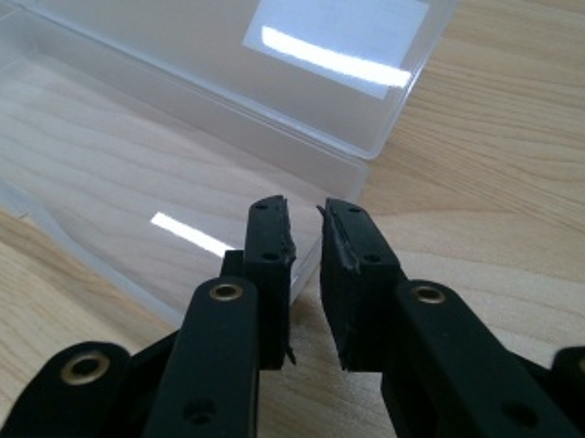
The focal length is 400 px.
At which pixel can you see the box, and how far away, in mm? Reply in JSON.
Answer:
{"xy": [159, 137], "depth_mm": 154}

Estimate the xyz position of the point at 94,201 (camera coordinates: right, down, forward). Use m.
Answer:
(-0.070, -0.006, 0.136)

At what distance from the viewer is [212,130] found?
154mm

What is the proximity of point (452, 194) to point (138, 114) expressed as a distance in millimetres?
127

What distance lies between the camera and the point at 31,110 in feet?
0.524

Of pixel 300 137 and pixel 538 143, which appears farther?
pixel 538 143

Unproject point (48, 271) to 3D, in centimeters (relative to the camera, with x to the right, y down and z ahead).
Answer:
(-7.7, 1.6, 12.1)

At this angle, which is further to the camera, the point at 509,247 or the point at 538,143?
the point at 538,143

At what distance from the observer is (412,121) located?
16.6 centimetres

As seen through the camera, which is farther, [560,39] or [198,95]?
[560,39]

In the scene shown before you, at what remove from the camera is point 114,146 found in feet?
0.494

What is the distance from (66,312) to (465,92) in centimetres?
17.7

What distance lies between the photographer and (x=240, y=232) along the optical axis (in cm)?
13.2

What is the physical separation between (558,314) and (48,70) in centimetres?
22.0

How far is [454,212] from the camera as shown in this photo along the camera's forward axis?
0.141 m

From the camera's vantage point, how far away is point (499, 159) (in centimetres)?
15.6

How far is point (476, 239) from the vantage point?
0.444 ft

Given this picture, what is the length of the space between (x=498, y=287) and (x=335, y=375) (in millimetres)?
59
